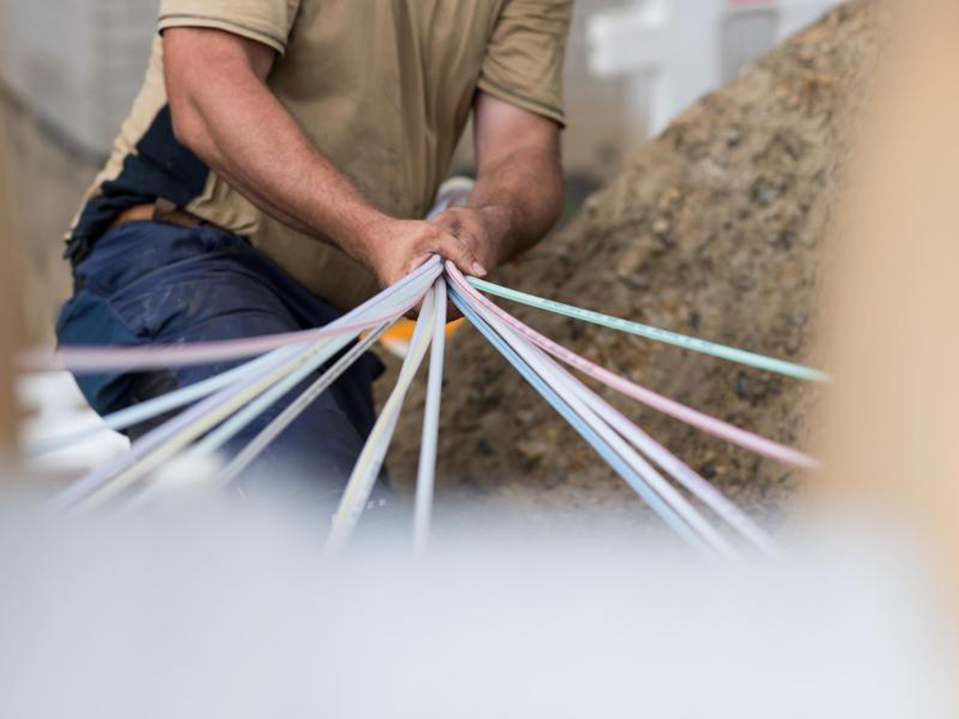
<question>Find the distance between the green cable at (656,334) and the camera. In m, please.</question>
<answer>1.99</answer>
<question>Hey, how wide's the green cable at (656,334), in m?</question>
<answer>0.01</answer>
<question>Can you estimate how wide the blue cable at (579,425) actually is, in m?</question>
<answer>0.01</answer>
